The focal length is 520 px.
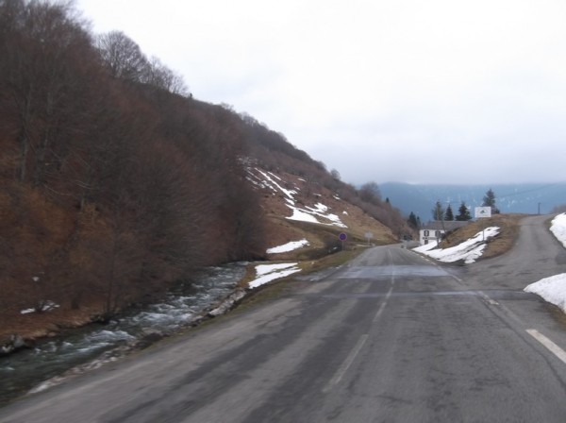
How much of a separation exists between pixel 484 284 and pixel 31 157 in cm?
3004

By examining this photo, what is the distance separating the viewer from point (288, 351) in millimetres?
9094

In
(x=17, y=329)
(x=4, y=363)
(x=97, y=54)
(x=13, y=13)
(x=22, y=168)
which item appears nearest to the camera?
(x=4, y=363)

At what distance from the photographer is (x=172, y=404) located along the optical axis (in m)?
6.23

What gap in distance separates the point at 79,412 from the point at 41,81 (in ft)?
105

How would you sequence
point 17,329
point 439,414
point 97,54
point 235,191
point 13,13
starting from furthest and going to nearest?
point 235,191, point 97,54, point 13,13, point 17,329, point 439,414

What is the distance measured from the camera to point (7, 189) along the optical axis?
28.4m

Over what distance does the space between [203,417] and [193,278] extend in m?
31.4

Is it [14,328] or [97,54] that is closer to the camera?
[14,328]

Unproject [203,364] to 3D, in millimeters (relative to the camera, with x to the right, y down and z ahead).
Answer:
(-1287, 2475, 8328)

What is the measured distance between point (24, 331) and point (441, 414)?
52.6ft

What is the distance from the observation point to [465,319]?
11852 mm

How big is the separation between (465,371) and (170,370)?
443cm

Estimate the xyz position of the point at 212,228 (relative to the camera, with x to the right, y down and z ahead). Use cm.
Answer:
(-696, 173, 5109)

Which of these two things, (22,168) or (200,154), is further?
(200,154)

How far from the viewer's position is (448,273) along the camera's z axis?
25922 mm

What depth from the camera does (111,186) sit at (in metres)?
36.7

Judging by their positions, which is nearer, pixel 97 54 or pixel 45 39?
pixel 45 39

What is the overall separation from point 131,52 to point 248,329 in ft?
195

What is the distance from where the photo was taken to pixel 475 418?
5.39m

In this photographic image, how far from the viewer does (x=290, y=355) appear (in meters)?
8.77

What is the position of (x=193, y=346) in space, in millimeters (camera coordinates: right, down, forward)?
(-1759, 2653, 10180)

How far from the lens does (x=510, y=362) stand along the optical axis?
7.72 m
